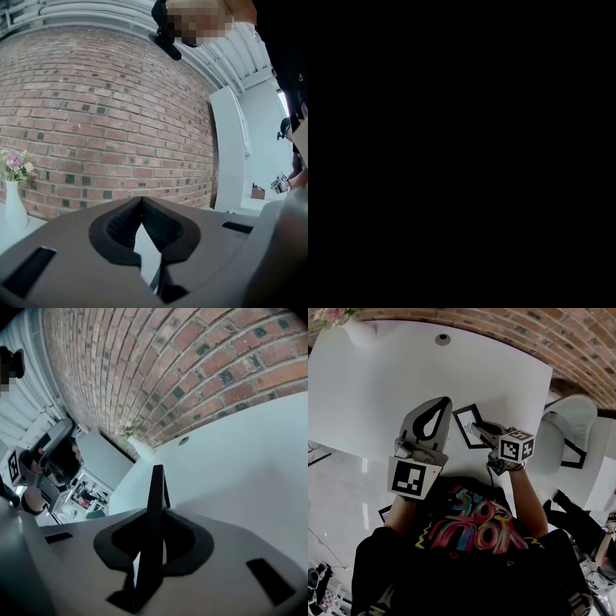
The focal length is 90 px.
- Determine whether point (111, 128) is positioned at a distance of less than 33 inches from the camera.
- yes
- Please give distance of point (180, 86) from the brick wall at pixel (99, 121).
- roughly 33.3 inches
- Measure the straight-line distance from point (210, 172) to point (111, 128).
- roughly 38.9 inches
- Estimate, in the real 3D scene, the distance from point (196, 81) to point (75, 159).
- roughly 61.8 inches
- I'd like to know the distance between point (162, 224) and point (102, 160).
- roughly 16.3 inches
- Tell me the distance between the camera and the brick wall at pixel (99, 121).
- roughly 15.5 inches
